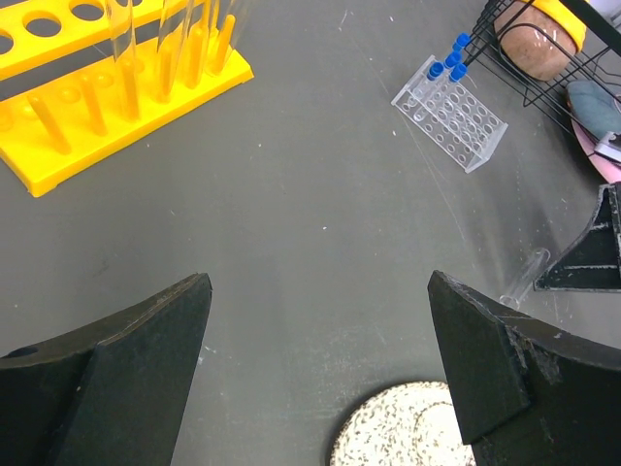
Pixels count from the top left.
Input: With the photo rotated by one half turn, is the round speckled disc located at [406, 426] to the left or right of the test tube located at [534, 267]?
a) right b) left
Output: a)
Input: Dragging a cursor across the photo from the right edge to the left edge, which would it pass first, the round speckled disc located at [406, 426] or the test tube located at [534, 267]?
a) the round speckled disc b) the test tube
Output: b)
